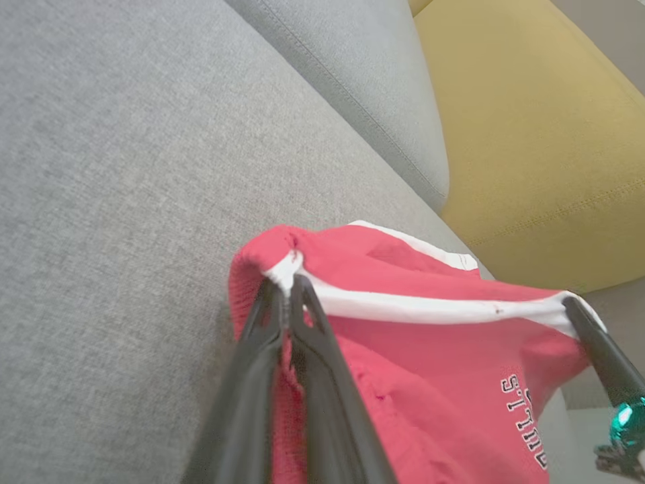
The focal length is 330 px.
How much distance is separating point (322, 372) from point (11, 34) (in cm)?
16.4

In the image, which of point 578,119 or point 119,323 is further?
point 578,119

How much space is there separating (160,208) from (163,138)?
0.121 feet

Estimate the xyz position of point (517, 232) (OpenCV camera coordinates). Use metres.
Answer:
(0.348, -0.017, 0.627)

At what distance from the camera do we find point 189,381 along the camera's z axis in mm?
111

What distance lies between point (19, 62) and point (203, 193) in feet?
0.270

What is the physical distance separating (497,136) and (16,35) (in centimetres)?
79.6

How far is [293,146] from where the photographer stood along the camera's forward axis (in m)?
0.221

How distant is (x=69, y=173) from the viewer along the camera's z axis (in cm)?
10.7

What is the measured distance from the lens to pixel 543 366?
26.9 centimetres

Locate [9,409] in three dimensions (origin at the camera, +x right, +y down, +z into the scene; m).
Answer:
(-0.083, 0.045, 0.074)

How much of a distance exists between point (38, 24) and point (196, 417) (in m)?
0.167

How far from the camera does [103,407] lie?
0.295ft

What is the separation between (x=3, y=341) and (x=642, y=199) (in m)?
0.752

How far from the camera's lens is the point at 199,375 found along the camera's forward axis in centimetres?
11.5

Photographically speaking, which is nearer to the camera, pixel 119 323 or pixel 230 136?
pixel 119 323

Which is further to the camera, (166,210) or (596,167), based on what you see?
(596,167)

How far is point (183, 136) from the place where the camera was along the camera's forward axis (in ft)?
0.499

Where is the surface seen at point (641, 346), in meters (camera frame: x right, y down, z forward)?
(0.604, 0.198, 0.650)

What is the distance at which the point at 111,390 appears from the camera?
0.305ft

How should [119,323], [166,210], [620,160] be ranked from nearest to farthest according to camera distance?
[119,323], [166,210], [620,160]

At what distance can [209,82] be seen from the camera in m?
0.184

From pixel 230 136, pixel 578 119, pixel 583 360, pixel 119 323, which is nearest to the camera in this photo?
pixel 119 323
